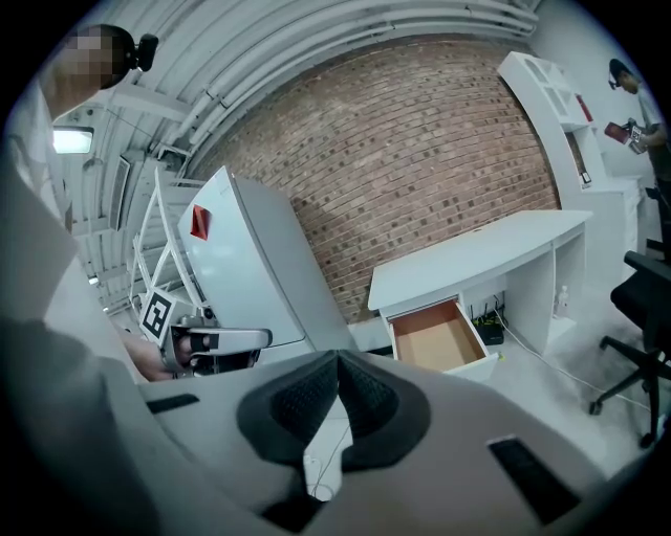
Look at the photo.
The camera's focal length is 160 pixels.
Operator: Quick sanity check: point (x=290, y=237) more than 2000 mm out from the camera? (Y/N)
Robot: N
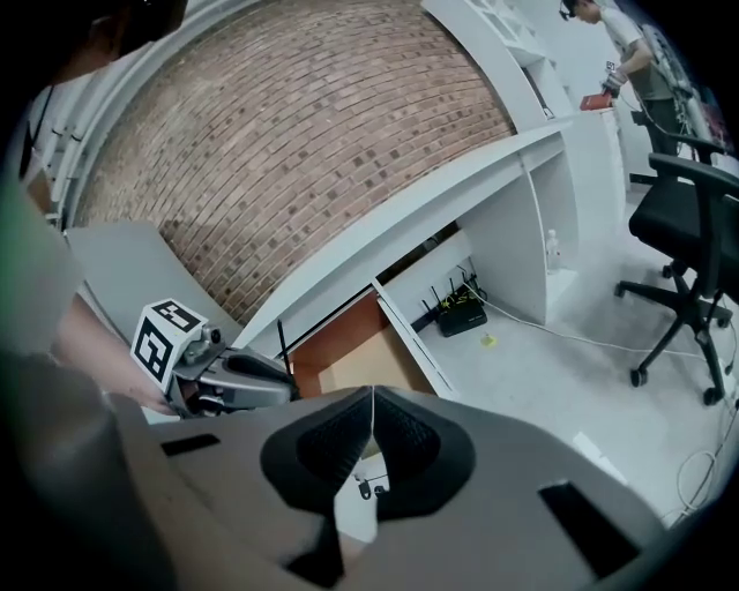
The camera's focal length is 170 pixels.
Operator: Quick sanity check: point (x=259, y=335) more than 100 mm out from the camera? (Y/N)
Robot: Y
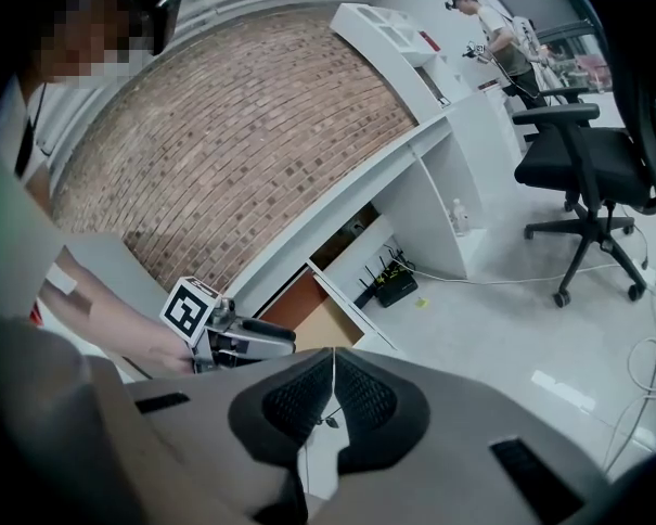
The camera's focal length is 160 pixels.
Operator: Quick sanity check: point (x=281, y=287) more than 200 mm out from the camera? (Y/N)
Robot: Y
